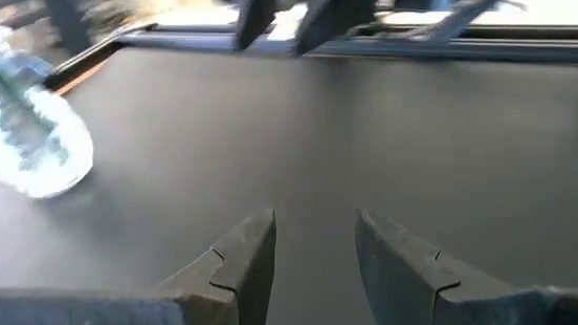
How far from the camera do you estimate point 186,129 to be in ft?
1.218

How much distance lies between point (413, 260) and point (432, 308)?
11 millimetres

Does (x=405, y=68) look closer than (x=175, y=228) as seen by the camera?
No

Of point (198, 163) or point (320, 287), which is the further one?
point (198, 163)

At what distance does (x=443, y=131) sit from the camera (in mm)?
327

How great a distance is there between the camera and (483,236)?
0.771 ft

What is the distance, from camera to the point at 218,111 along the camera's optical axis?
0.394 m

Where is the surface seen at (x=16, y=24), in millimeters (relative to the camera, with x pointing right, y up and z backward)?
(-2724, 1376, -3354)

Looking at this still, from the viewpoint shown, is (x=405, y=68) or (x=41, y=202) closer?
(x=41, y=202)

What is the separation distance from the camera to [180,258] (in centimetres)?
24.4

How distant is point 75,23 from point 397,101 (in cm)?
351.2

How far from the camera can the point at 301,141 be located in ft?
1.106

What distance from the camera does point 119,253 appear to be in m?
0.253

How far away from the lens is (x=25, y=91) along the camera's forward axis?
10.71 inches

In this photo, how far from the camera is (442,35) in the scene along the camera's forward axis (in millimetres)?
429

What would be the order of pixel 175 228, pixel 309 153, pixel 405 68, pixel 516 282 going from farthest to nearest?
pixel 405 68 → pixel 309 153 → pixel 175 228 → pixel 516 282

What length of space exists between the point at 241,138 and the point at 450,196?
0.201 m

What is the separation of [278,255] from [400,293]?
6.82 inches

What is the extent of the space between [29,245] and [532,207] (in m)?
0.389

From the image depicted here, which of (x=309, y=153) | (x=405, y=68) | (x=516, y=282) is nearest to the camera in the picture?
(x=516, y=282)

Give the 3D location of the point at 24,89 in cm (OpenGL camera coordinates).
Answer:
(-21.4, 5.9, -27.1)

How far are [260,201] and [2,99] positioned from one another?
8.52 inches

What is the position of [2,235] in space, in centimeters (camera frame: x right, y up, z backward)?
(-23.8, -6.1, -27.8)
